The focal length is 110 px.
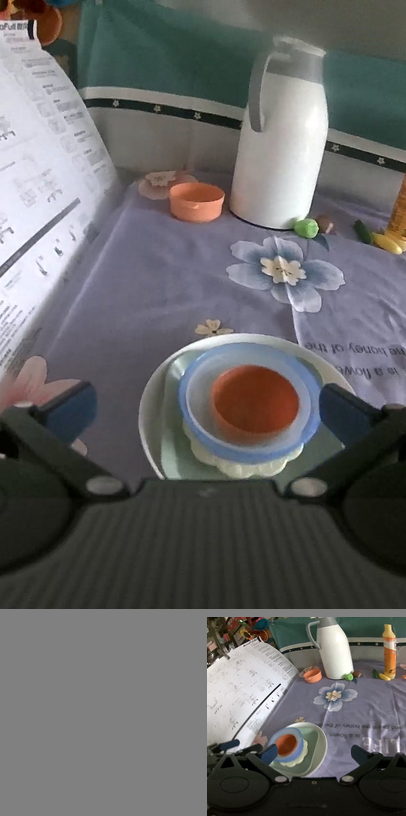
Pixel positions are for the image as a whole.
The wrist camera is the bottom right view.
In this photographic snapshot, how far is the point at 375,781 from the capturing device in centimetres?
4.5

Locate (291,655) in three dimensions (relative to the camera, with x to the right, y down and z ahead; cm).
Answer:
(-10.7, -42.7, 70.9)

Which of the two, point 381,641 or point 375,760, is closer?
point 375,760

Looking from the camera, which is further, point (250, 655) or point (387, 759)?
point (250, 655)

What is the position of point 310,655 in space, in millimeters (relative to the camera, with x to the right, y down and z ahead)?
(20, -385, 645)

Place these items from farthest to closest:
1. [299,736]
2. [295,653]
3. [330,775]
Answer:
[295,653] > [299,736] > [330,775]

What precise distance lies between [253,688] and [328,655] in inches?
15.83

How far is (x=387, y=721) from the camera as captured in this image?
10.40 inches

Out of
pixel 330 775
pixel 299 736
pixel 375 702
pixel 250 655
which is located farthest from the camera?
pixel 250 655

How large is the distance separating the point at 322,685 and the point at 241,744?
449 millimetres

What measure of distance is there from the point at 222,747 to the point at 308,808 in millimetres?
271

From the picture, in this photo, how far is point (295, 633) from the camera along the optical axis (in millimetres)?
572

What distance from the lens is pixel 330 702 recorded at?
0.409 metres

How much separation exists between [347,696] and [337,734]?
0.555 ft

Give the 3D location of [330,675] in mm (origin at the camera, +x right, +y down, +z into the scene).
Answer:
(112, -199, 514)

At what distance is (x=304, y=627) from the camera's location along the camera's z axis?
503mm

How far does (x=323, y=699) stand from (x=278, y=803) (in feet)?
1.382

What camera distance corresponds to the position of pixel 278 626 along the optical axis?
0.579 meters

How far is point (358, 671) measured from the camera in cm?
45.1

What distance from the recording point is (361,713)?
32.1 centimetres

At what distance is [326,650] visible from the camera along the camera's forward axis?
0.422 metres

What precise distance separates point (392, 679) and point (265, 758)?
1.706ft

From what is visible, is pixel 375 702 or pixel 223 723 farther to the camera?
pixel 223 723
